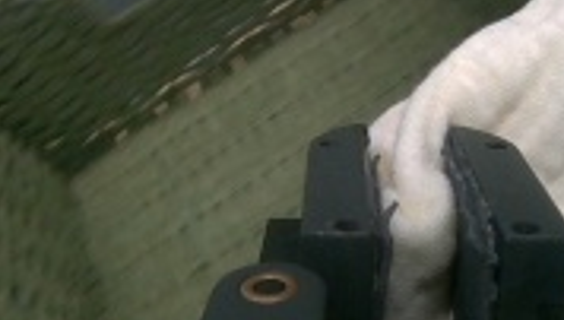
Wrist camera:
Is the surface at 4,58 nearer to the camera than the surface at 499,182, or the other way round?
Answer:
The surface at 499,182.
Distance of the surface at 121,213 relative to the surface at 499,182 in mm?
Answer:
Around 320 mm.
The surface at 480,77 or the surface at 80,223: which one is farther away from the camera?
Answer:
The surface at 80,223.
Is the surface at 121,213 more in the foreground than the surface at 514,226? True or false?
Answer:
False.
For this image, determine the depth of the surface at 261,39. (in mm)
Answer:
Around 402 mm.
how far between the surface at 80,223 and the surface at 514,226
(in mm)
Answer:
Around 346 mm.
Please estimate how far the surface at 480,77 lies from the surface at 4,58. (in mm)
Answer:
Around 285 mm.
